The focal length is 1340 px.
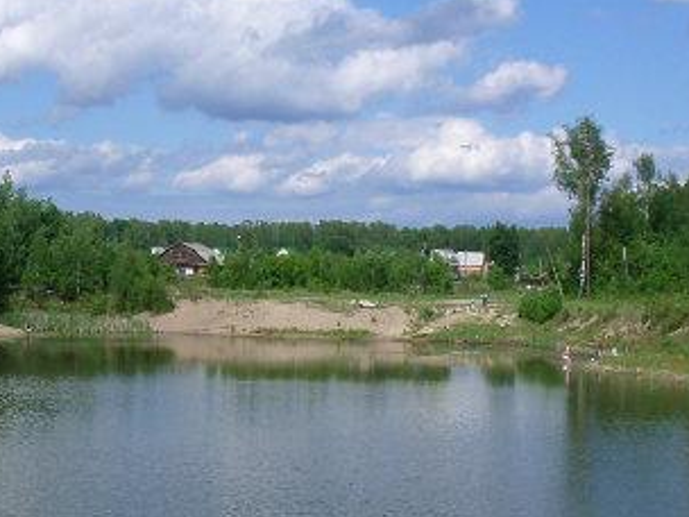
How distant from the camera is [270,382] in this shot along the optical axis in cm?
6681

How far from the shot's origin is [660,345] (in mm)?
78895

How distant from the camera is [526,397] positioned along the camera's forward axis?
60.0 metres

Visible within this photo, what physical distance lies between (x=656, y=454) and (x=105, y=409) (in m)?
20.8

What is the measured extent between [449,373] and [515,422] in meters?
23.6

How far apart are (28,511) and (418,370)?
156 ft

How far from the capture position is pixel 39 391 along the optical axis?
56.5 m

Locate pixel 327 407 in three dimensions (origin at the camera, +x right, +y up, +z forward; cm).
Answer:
(-72, -603, 5467)

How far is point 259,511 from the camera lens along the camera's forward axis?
30.0 meters

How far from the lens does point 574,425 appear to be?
49267 millimetres

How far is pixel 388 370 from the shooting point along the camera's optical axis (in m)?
75.0

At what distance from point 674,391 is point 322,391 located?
620 inches

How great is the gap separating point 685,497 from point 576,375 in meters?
38.2

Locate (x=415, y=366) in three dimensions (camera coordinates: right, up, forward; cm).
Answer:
(411, -628, 7894)

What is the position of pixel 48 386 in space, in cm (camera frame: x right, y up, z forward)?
(-1315, -571, 5883)

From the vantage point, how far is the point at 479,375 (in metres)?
72.5

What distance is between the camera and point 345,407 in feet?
180
